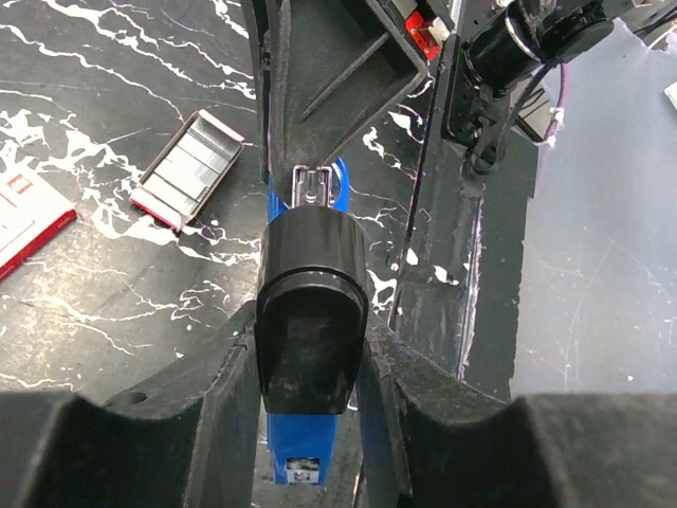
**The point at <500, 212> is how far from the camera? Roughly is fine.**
The point at <500, 212> sits about 43 centimeters away.

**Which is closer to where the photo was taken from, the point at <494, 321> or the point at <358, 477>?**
It looks like the point at <358, 477> is nearer.

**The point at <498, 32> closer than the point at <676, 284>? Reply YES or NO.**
YES

